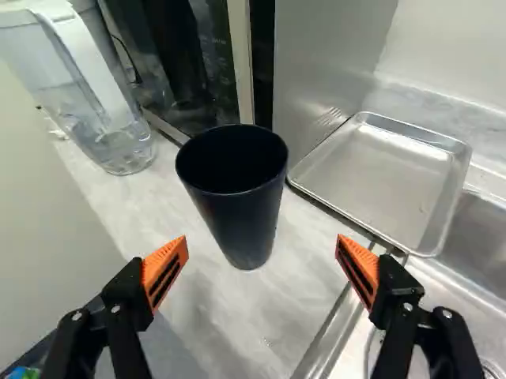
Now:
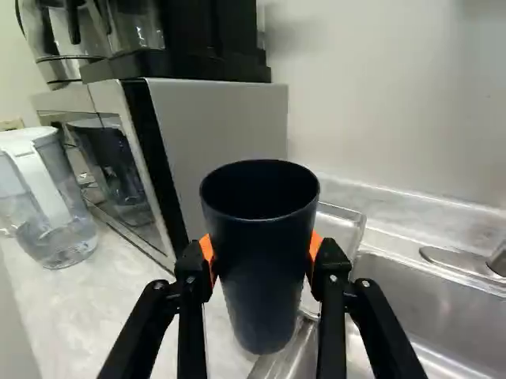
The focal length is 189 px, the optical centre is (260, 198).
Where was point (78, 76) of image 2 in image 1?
out of view
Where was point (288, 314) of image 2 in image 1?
moved
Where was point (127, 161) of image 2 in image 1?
[212, 26]
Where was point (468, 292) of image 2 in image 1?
out of view
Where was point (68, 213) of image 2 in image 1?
[129, 110]
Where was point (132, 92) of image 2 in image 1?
out of view
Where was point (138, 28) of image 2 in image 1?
out of view
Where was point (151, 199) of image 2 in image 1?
[244, 93]
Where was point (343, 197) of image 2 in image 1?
[444, 119]
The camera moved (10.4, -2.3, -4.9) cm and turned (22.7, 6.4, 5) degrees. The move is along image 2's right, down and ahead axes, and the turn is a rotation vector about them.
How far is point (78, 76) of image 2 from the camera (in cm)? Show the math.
Same point in image 1: out of view, so can't triangulate
Depth ≈ 40.5 cm
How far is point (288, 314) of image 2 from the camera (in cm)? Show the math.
Same point in image 1: it moved, so can't triangulate
Depth ≈ 13.6 cm
